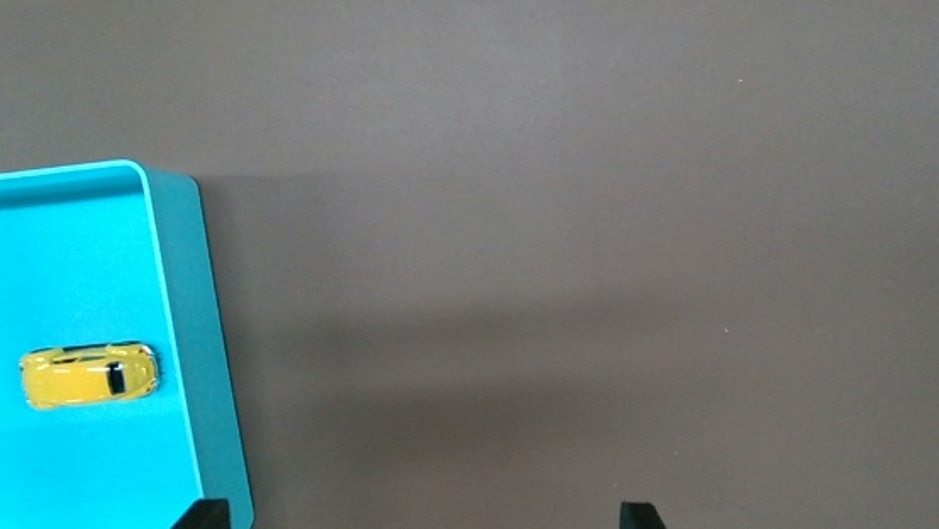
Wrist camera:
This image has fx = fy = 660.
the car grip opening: 4.5 centimeters.
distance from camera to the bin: 46.3 centimeters.
